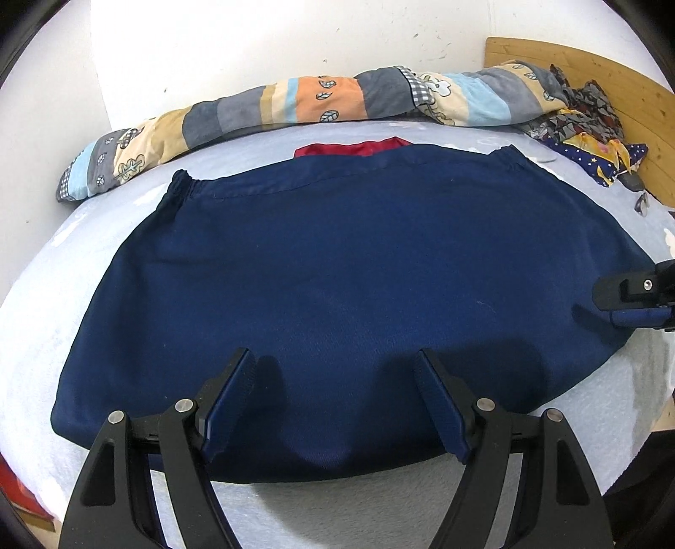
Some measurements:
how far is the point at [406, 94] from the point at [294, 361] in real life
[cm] Just about 64.6 cm.
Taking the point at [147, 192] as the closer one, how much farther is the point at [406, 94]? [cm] 6.8 cm more distance.
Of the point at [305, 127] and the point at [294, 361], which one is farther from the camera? Probably the point at [305, 127].
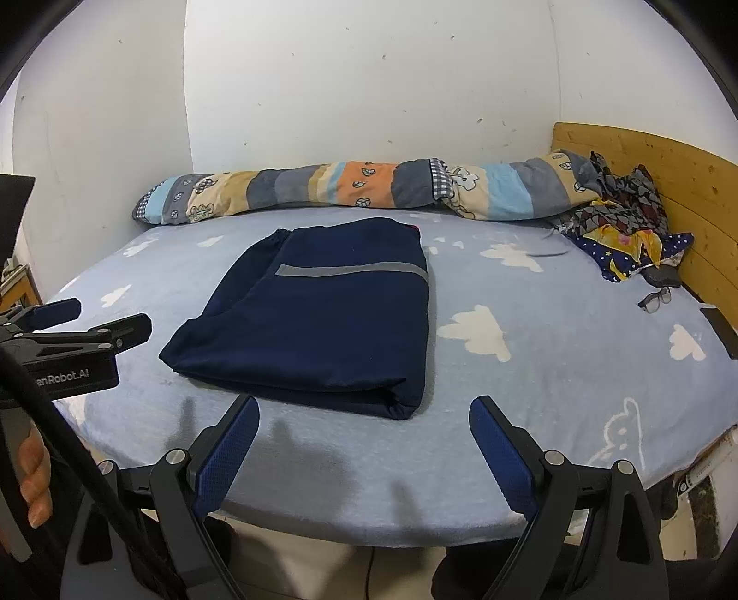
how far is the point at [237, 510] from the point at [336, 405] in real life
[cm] Just about 13.6 cm.
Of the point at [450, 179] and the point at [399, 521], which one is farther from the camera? Probably the point at [450, 179].
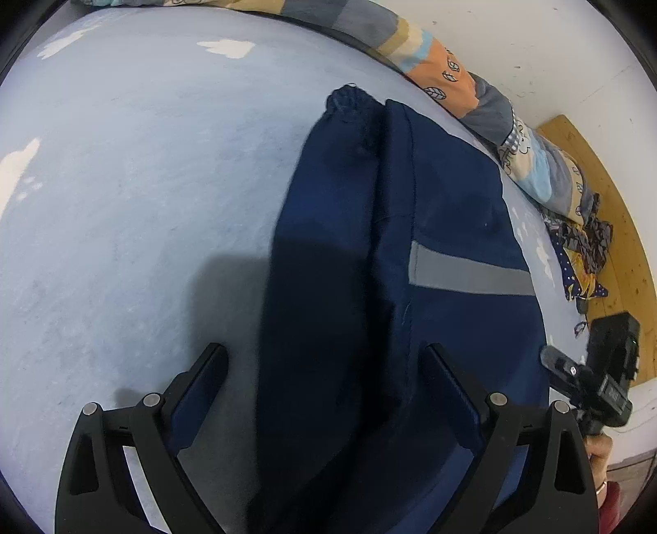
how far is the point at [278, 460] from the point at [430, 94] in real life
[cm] Just about 67.6 cm.
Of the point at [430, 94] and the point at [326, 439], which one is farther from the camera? Probably the point at [430, 94].
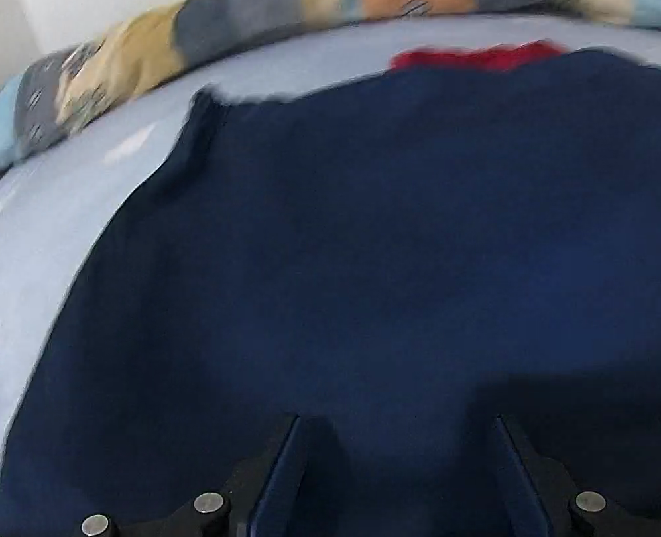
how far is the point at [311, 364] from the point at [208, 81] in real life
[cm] Just about 55.3 cm.
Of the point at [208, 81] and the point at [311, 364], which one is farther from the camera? Probably the point at [208, 81].
